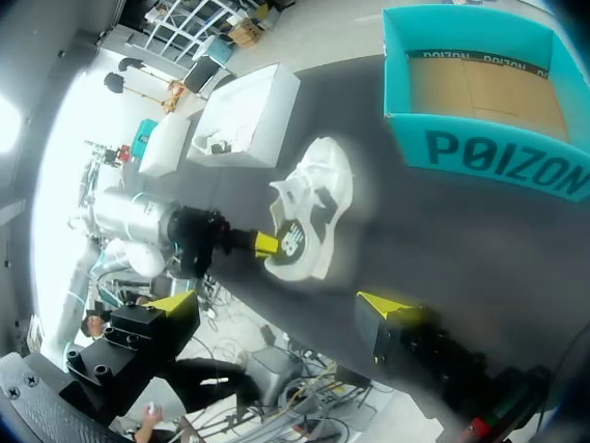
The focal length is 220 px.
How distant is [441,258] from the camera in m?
0.30

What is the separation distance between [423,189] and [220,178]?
2.027 ft

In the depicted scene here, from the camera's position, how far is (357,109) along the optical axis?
434mm

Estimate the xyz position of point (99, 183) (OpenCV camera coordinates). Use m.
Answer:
(-3.478, -0.663, 2.695)

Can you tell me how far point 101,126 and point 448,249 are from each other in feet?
15.85

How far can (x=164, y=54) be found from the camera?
2.97m

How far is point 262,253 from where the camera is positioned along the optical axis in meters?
0.37

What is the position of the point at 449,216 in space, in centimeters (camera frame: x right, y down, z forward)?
(25.8, -0.6, 29.8)

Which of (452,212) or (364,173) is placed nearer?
(452,212)

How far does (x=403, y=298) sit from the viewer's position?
1.058ft

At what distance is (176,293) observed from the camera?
5.883ft

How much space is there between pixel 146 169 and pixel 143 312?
51.84 inches

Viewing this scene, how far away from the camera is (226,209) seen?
65.5cm

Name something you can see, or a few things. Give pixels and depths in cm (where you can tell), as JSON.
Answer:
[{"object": "white box", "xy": [250, 111], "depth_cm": 65.4}, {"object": "shoebox", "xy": [493, 162]}, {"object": "shoe", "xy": [312, 199], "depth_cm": 36.5}]

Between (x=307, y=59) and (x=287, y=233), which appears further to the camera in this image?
(x=307, y=59)

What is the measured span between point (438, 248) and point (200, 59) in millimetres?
1773

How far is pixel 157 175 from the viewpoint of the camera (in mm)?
1183

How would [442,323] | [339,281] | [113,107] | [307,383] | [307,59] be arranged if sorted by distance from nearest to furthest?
1. [442,323]
2. [339,281]
3. [307,383]
4. [307,59]
5. [113,107]
